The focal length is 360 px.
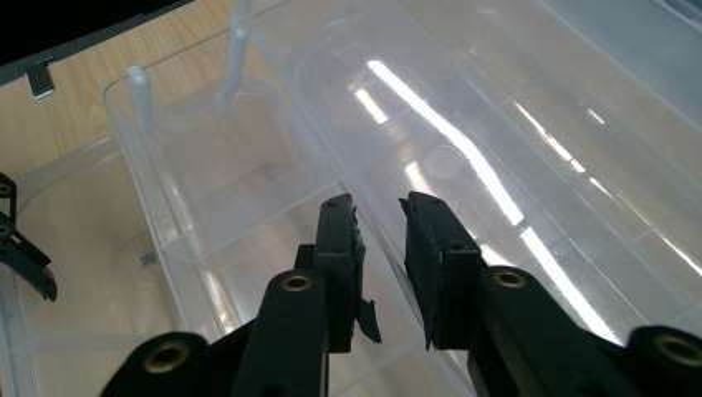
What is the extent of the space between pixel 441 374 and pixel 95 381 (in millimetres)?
250

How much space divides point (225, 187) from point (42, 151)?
20.0cm

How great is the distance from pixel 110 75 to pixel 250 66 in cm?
15.9

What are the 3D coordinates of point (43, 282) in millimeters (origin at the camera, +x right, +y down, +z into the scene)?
(-177, 48, 206)

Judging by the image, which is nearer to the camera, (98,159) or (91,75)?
(98,159)

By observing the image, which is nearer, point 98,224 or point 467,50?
point 98,224

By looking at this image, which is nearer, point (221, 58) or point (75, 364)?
point (75, 364)

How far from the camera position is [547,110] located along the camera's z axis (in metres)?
0.327

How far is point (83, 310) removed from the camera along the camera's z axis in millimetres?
288

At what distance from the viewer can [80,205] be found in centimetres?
32.6

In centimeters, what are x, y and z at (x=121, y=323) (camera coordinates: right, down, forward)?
(-18.0, 9.8, 28.1)

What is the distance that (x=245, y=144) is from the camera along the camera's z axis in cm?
34.2

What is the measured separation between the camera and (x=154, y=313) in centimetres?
28.2

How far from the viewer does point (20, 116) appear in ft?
1.233

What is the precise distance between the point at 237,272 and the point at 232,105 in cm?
17.4

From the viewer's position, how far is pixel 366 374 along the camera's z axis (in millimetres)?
252

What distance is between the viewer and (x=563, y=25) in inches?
14.61
